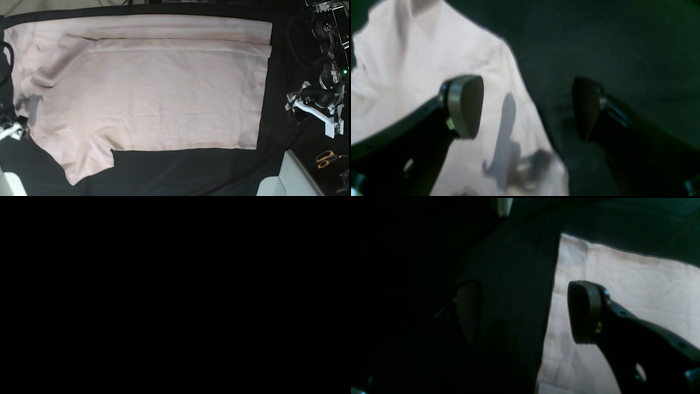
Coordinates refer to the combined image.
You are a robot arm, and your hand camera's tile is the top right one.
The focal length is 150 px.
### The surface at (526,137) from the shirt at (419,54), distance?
17.6 cm

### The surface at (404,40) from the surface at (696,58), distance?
34.0 cm

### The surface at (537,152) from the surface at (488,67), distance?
11.3 cm

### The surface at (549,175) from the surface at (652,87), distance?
14.0 cm

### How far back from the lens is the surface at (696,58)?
14.3 cm

